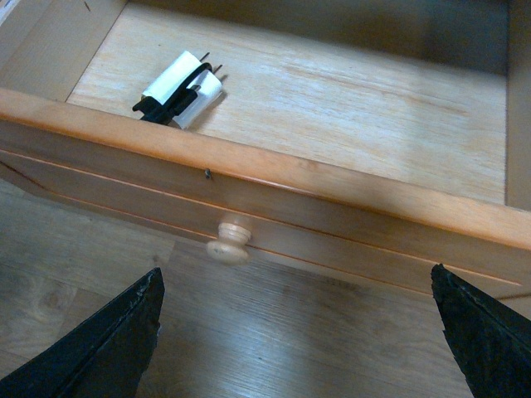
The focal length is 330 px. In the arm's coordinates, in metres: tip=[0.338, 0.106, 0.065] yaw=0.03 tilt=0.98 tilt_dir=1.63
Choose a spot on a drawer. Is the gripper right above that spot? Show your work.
Drawer: pixel (348, 186)
Going straight down, the gripper lands at: (280, 345)
Gap right in the picture ≈ 0.020 m
Gap up in the picture ≈ 0.031 m
Picture right, in the arm's axes = (cos(yaw), sin(yaw)) = (cos(0.03), sin(0.03)) = (1.000, 0.030)
Picture up, in the arm's axes = (-sin(yaw), cos(yaw)) = (-0.030, 1.000)
Move = gap right × picture right + gap up × picture up = 0.020 × (1.000, 0.030) + 0.031 × (-0.030, 1.000) = (0.019, 0.032) m
New position = tip + move = (0.338, 0.106) + (0.019, 0.032) = (0.357, 0.138) m
Distance to move = √(0.019² + 0.032²) = 0.037 m
Lined up (within 0.02 m)? 0.037 ≥ 0.02, so no
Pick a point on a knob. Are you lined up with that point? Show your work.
Knob: pixel (228, 242)
Going straight down, the gripper lands at: (280, 345)
Gap right in the picture ≈ -0.029 m
Gap up in the picture ≈ 0.031 m
Picture right, in the arm's axes = (cos(yaw), sin(yaw)) = (cos(0.03), sin(0.03)) = (1.000, 0.030)
Picture up, in the arm's axes = (-sin(yaw), cos(yaw)) = (-0.030, 1.000)
Move = gap right × picture right + gap up × picture up = -0.029 × (1.000, 0.030) + 0.031 × (-0.030, 1.000) = (-0.030, 0.030) m
New position = tip + move = (0.338, 0.106) + (-0.030, 0.030) = (0.308, 0.136) m
Distance to move = √((-0.030)² + 0.030²) = 0.042 m
Lined up (within 0.02 m)? 0.042 ≥ 0.02, so no
